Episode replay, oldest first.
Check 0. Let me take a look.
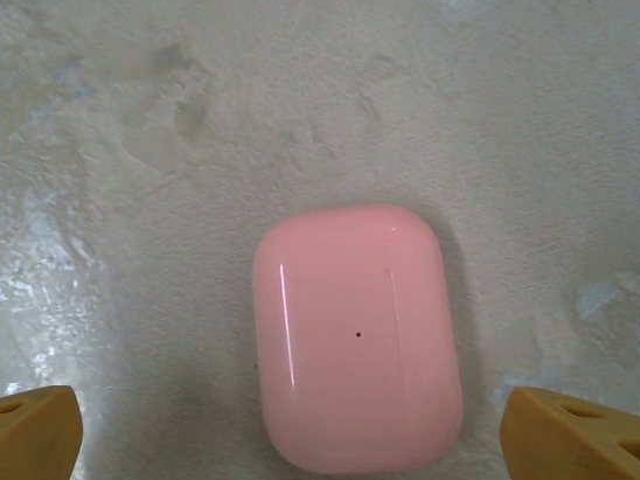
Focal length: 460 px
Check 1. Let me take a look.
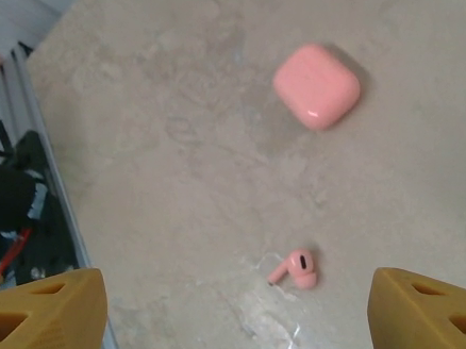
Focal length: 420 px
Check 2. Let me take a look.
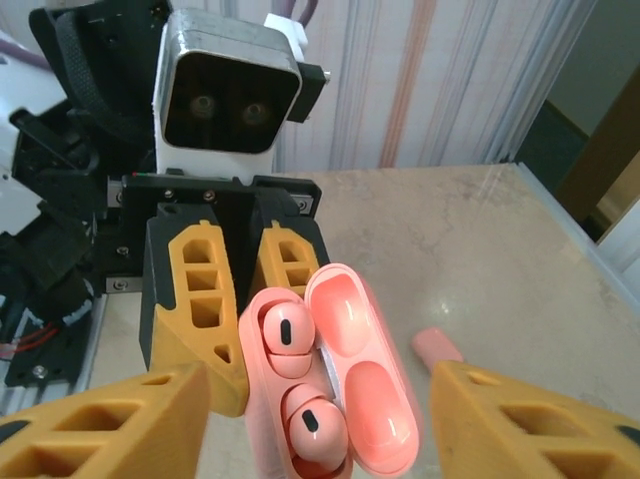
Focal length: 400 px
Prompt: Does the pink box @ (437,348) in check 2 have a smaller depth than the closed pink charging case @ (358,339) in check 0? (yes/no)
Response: No.

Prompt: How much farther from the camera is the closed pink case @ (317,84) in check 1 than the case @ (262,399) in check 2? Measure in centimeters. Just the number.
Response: 15.7

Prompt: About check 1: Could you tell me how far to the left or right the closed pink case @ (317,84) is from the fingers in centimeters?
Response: 5.0 to the right

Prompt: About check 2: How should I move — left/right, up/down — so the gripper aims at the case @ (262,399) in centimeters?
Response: 1.6 to the left / 1.7 down

